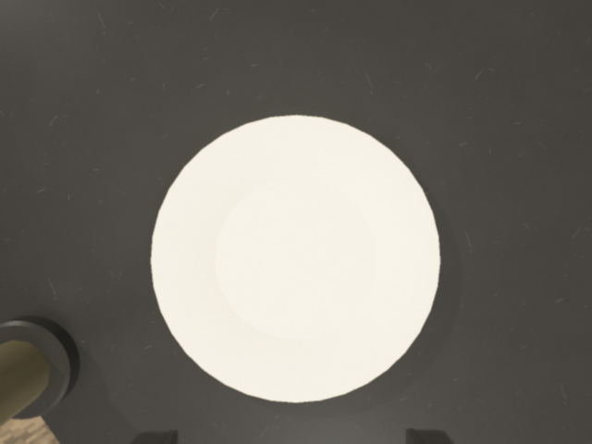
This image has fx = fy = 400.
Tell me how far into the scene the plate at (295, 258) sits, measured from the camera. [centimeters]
36.5 centimeters.
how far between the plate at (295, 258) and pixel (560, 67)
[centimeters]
29.8 centimeters.
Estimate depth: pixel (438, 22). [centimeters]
35.9 centimeters.
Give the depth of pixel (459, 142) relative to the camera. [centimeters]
36.5 centimeters.
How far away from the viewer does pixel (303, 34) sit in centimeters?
35.8 centimeters.
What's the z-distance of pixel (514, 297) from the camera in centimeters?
37.4 centimeters.
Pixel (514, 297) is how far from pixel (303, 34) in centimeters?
31.1 centimeters.
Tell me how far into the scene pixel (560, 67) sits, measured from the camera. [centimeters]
36.3 centimeters.
